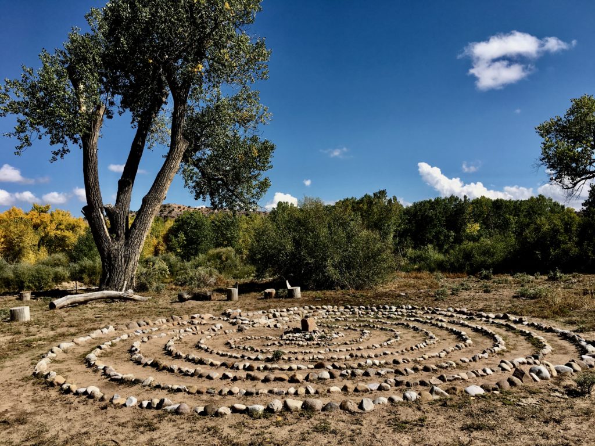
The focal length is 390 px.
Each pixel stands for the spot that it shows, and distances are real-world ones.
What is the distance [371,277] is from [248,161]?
313 inches

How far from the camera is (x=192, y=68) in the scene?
1599 centimetres

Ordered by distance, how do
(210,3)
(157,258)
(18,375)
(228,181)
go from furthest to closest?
(157,258), (228,181), (210,3), (18,375)

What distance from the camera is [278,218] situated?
18.3 m

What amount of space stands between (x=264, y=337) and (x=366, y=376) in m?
3.55

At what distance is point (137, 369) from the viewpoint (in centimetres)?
702

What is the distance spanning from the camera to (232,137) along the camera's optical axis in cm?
1836

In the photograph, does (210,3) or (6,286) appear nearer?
(210,3)

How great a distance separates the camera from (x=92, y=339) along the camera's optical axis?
9.37m

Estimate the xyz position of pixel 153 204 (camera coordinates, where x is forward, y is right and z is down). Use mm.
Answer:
(16188, -5959, -783)

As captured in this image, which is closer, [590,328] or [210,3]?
[590,328]

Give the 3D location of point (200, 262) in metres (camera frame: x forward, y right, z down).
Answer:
(30.36, -7.52, 3.09)

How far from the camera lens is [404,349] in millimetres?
7930

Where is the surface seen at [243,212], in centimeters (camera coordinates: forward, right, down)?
(2078, -286, -57)

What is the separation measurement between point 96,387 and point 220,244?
151 feet

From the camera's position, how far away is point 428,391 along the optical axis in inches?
217

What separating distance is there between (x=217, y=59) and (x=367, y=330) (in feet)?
41.1

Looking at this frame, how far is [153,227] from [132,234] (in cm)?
3476

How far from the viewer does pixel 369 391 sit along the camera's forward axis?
18.6 ft

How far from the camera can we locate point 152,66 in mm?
16375

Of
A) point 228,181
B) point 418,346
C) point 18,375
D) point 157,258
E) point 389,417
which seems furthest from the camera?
point 157,258

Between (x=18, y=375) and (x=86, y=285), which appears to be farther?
(x=86, y=285)

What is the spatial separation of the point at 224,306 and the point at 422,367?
8496 millimetres
